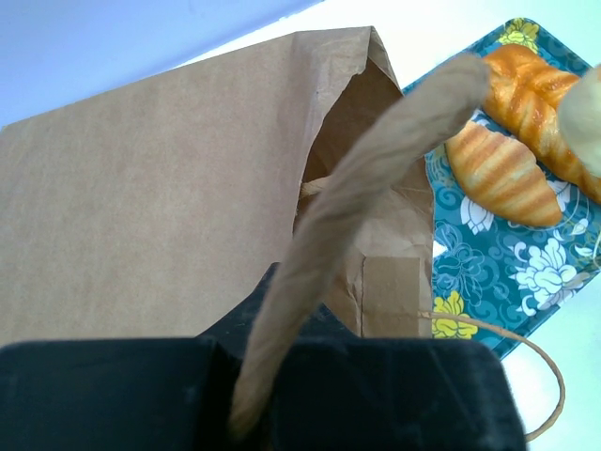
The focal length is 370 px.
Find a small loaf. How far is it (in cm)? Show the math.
Pixel: (495, 169)
Edges: (488, 210), (521, 144)
Apparent size = sqrt((521 - 488)**2 + (210 - 144)**2) = 74 px
Actual size ~ 6.8 cm
Depth = focal length * actual size / apparent size = 370 * 6.8 / 74 = 34.0 cm
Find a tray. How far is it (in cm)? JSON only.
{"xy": [505, 274], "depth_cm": 35.1}
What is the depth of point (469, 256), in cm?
35.6
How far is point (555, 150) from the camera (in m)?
0.364
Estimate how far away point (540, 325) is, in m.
0.337
